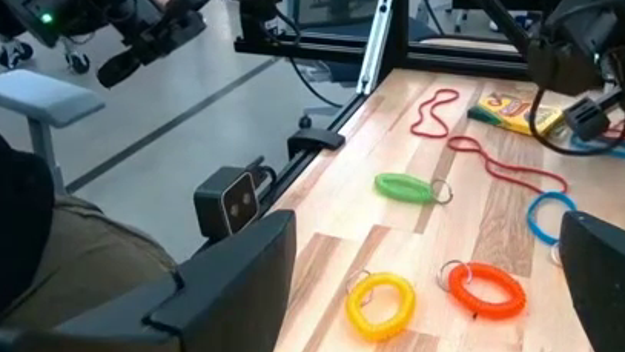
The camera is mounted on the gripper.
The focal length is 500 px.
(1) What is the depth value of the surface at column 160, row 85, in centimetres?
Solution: Maybe 309.8 cm.
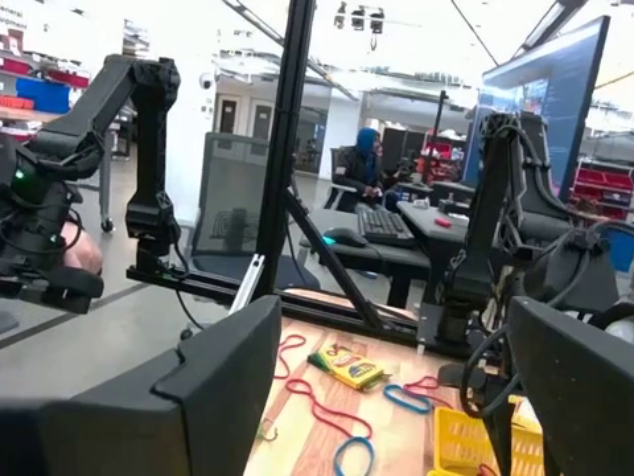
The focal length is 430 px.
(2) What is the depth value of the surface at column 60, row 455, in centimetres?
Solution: Maybe 4.1 cm.
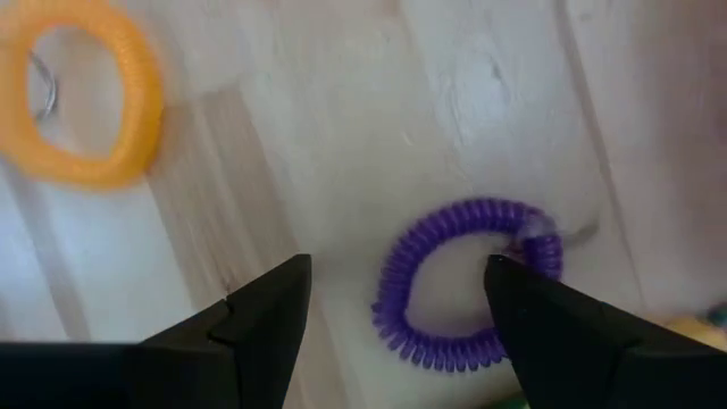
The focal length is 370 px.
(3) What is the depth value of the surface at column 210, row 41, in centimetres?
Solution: Maybe 10.7 cm.
